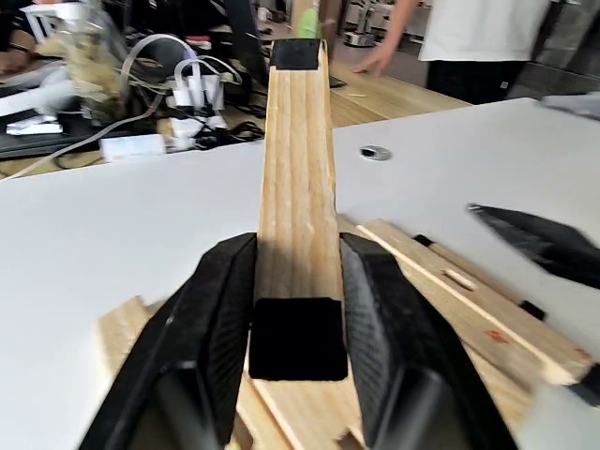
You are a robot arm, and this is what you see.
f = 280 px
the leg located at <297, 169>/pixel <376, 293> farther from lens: The leg located at <297, 169>.
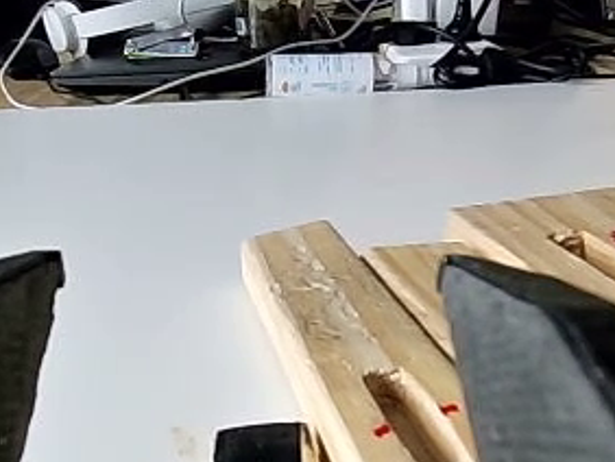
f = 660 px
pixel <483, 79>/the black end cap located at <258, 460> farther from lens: Pixel <483, 79>.
